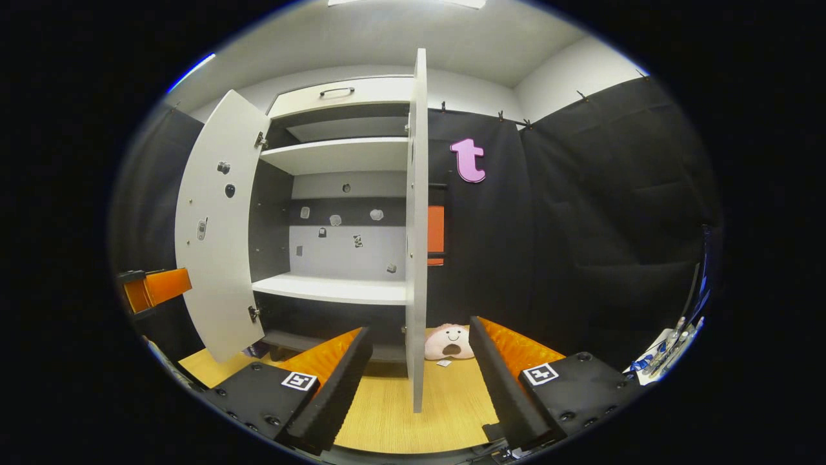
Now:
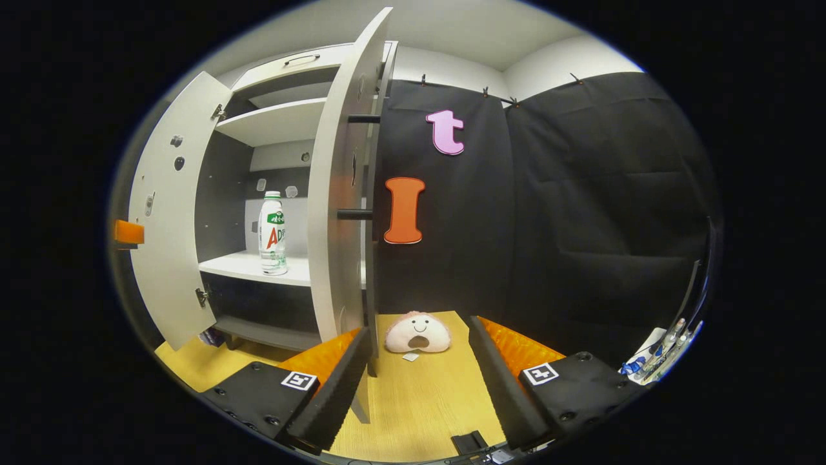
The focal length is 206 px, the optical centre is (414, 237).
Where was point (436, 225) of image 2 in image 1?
[465, 248]
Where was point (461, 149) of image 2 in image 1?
[483, 176]
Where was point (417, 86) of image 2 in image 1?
[439, 114]
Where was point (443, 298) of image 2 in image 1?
[470, 312]
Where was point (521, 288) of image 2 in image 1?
[541, 301]
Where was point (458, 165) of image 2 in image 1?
[481, 191]
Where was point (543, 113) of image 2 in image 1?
[555, 135]
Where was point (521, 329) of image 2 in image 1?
[542, 338]
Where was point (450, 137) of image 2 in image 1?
[472, 165]
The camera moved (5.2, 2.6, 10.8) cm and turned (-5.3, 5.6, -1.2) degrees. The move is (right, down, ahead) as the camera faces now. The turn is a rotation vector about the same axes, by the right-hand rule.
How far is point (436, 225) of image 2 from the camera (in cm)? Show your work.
In image 1: (465, 248)
Lens distortion: small
With the camera's turn undone = (465, 248) rotated by (5.3, -5.6, 1.2) degrees = (444, 230)
Shift in x = 444 - 436 = 8 px, too small to triangulate
Estimated depth ≈ 93.0 cm
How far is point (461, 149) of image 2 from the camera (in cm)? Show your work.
In image 1: (483, 176)
Lens distortion: too large to triangulate
Estimated depth ≈ 91.8 cm
